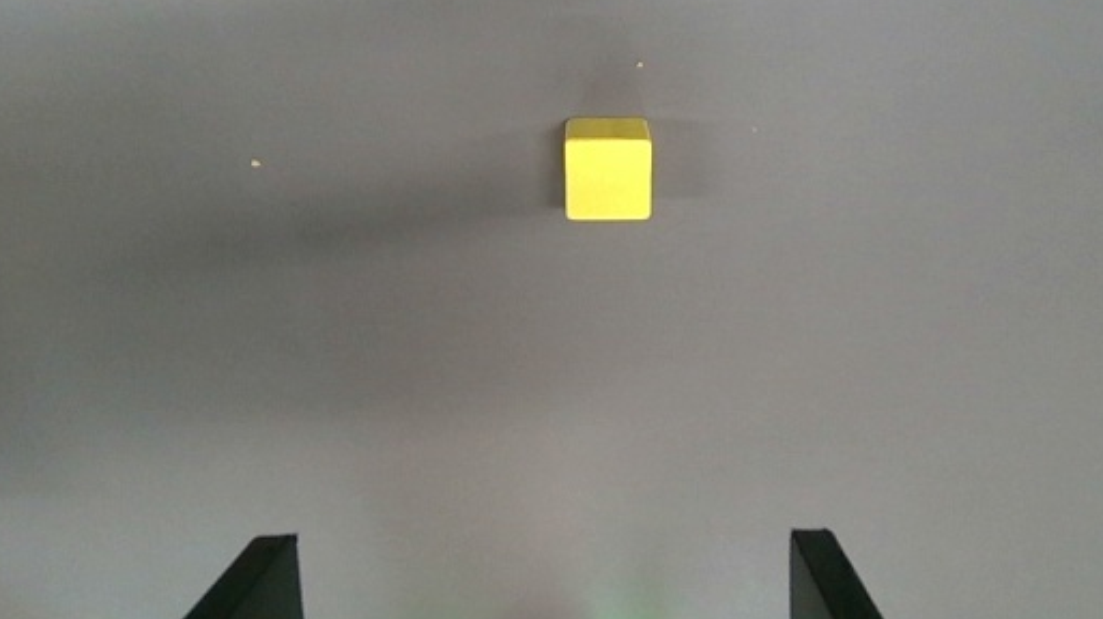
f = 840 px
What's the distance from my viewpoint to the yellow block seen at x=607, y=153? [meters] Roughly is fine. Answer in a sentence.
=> Looking through the camera, the yellow block seen at x=607, y=153 is about 0.48 m away.
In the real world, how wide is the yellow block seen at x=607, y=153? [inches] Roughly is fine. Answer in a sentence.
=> The yellow block seen at x=607, y=153 has a width of 2 in.
